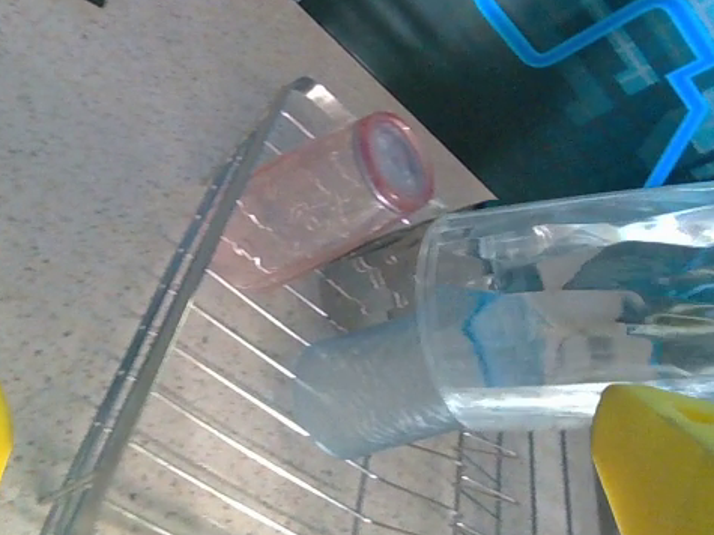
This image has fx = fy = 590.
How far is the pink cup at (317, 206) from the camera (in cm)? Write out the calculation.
Real size ~ 7.0 cm
Edge pixels: (290, 152), (342, 255)
Size in pixels = sqrt((342 - 290)**2 + (255 - 152)**2) = 115 px
Distance from the camera = focal length * real size / size in pixels = 590 * 7.0 / 115 = 35.9 cm
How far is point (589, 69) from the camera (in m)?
0.639
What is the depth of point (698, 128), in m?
0.665
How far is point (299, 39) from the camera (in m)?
0.618
